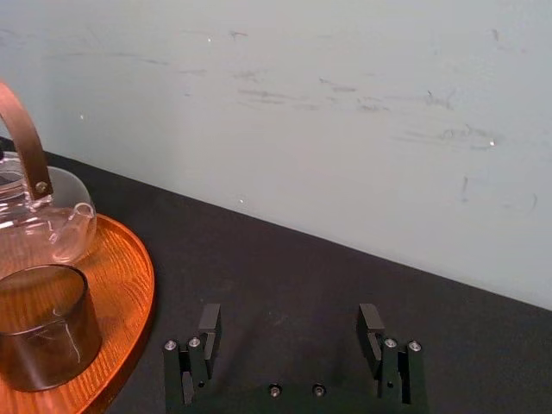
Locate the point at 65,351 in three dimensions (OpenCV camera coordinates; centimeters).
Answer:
(-14.2, 9.3, 22.5)

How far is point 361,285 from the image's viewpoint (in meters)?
0.354

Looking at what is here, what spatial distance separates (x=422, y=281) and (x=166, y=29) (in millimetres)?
414

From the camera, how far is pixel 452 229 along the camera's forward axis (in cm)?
36.3

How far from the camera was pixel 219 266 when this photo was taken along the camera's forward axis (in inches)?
14.27

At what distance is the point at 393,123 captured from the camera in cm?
34.4

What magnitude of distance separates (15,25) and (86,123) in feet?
0.558

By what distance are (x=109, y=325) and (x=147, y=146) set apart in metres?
0.289

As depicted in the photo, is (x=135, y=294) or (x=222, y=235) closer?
(x=135, y=294)

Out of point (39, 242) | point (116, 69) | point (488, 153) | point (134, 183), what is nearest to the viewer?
point (39, 242)

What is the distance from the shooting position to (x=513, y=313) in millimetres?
334

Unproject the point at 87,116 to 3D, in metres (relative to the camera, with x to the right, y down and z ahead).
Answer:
(-0.295, -0.148, 0.521)

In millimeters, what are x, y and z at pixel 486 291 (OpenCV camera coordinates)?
(222, 84, 359)

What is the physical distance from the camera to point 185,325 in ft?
0.958

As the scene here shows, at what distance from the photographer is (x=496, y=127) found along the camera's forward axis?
1.013ft

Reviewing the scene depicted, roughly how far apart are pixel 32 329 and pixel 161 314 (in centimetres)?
10.9

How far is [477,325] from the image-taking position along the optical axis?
0.317 metres

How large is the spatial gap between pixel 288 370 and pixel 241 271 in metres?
0.123

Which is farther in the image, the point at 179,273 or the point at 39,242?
the point at 179,273

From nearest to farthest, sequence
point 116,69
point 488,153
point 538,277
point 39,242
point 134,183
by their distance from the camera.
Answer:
1. point 39,242
2. point 488,153
3. point 538,277
4. point 116,69
5. point 134,183

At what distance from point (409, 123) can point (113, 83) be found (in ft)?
1.302

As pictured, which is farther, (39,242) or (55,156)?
(55,156)

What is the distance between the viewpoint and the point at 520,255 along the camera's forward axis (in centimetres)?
34.5
